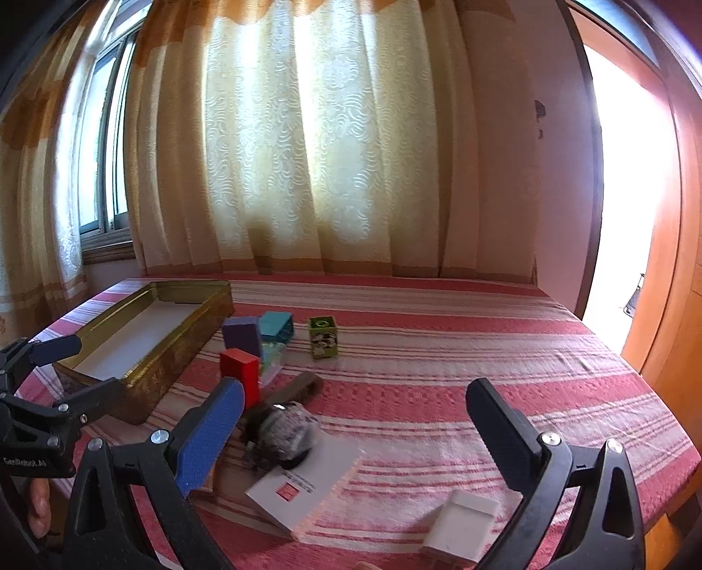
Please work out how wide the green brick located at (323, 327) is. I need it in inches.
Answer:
1.2 in
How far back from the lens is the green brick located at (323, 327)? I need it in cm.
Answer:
30.5 cm
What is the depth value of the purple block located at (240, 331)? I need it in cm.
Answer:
25.5 cm
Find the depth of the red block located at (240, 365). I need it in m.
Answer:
0.199 m
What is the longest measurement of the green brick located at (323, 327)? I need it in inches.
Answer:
1.9 in
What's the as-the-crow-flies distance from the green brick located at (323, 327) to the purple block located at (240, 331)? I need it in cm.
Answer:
9.4 cm
